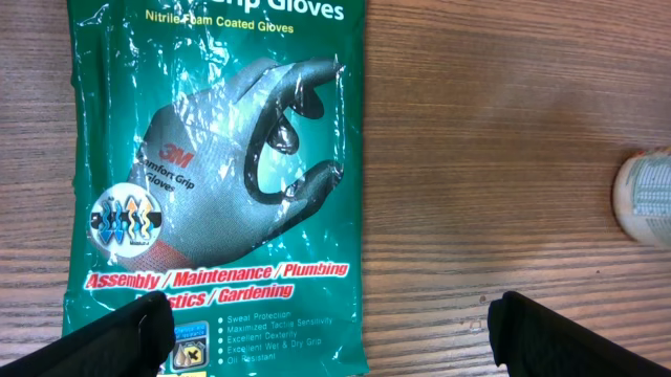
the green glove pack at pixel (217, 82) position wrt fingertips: 5 cm left; 5 cm up; 9 cm forward
